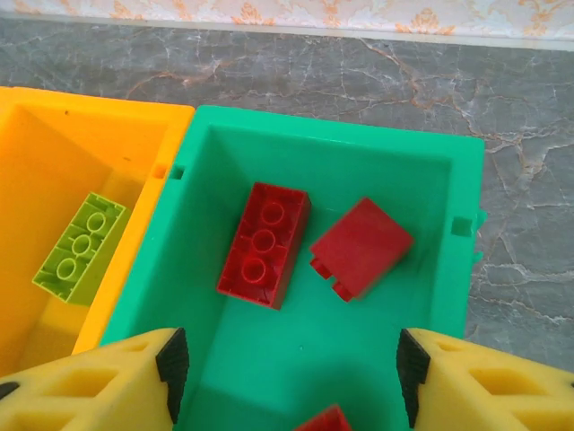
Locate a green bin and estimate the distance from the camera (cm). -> (x=448, y=270), 11.3 centimetres
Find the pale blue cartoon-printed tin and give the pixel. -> I can't find the pale blue cartoon-printed tin in this picture.
